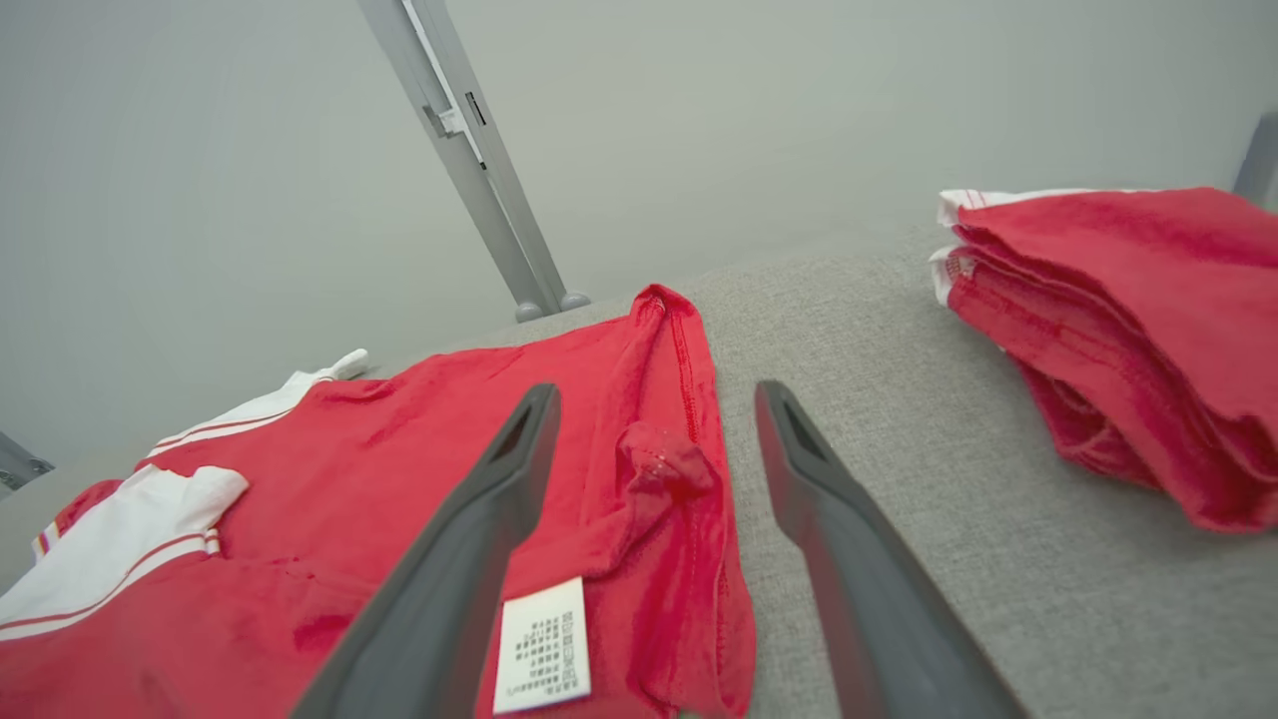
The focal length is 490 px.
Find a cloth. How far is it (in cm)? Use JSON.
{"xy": [1115, 286], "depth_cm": 14.4}
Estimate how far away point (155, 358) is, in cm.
72.7
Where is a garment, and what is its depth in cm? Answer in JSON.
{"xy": [211, 640], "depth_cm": 18.2}
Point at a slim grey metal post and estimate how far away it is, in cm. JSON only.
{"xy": [534, 283], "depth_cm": 67.4}
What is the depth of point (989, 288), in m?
0.199
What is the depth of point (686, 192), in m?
0.600
